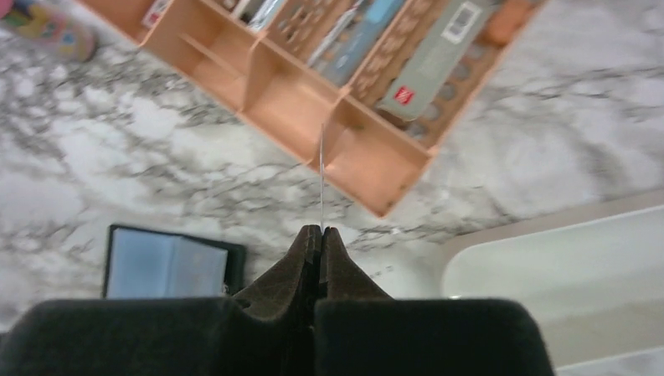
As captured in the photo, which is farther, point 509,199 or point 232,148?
point 232,148

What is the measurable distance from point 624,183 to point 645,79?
9.7 cm

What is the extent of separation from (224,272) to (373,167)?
172 millimetres

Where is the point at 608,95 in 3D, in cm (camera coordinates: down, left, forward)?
(-8.6, -25.5, 32.9)

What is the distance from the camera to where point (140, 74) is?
0.388 metres

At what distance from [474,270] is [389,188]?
0.111 metres

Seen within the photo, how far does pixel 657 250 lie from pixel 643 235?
0.058 feet

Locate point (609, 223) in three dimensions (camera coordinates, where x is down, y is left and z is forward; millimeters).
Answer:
(32, -253, 325)

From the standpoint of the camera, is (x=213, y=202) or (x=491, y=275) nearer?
(x=491, y=275)

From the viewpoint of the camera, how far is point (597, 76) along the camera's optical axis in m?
0.330

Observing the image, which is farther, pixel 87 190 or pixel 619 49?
pixel 87 190

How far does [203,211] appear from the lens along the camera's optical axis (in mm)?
376

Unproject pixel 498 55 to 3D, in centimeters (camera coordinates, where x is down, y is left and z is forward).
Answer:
(-11.5, -14.5, 31.3)

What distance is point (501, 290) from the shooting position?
0.336m

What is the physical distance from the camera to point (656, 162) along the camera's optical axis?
0.323 meters

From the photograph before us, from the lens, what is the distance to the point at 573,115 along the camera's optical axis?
0.332 m

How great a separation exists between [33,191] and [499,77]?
50.5 cm

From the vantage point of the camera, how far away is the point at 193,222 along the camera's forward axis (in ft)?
1.238

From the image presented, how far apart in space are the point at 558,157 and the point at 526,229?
7.4 cm

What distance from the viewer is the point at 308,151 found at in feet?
1.110

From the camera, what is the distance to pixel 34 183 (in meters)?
0.401
